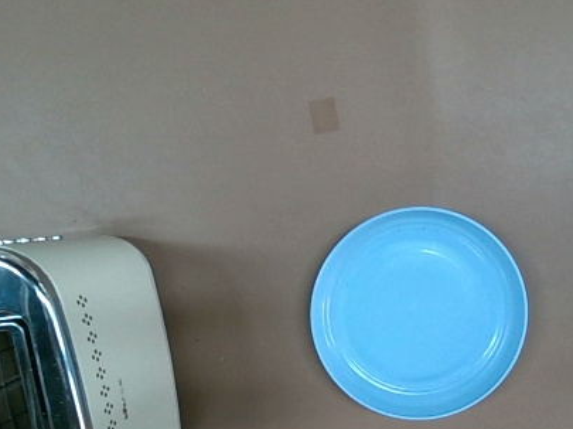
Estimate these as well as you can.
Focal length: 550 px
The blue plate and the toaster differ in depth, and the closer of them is the toaster.
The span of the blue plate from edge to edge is 8 inches.
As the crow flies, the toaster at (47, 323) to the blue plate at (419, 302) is 12 inches.
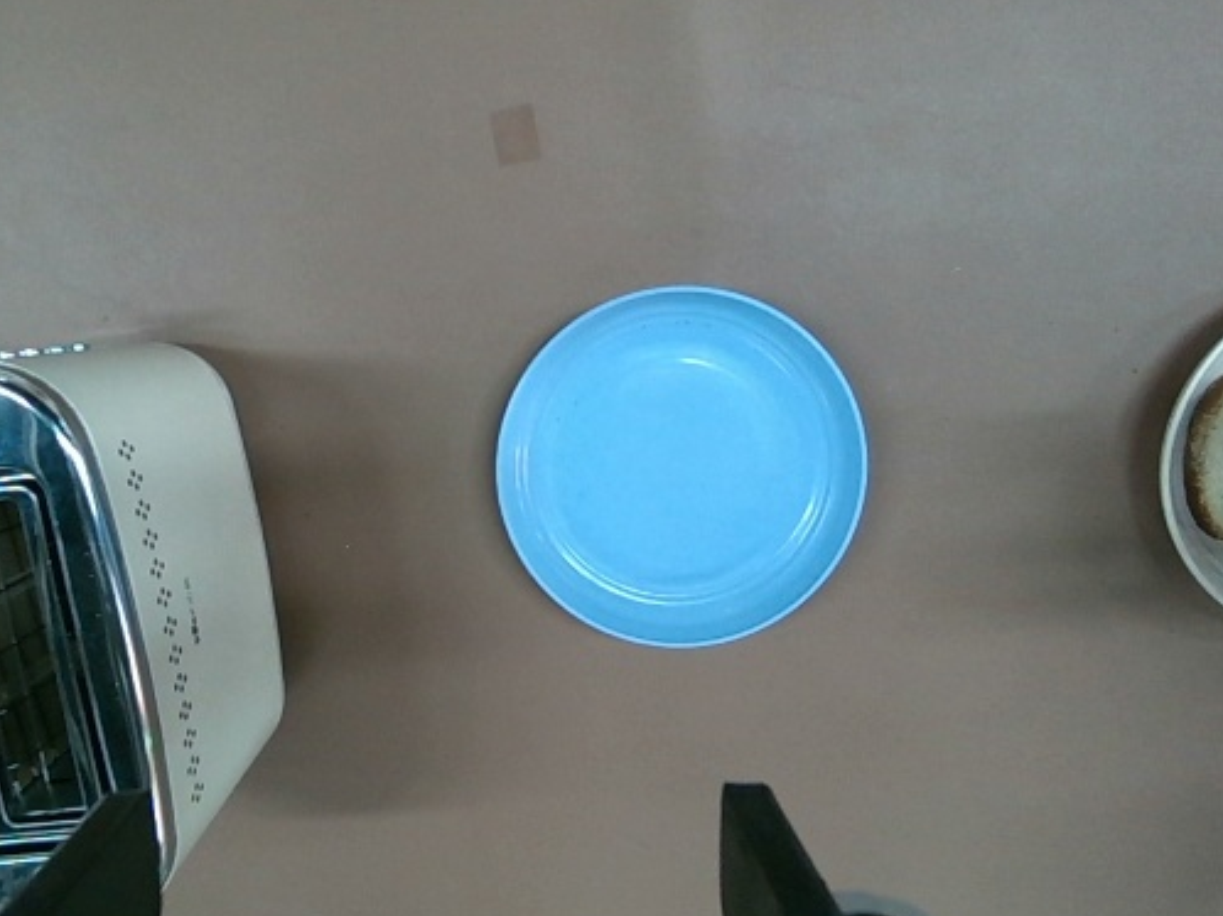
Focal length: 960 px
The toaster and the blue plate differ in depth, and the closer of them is the toaster.
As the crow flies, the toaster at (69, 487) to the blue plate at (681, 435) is 12 inches.
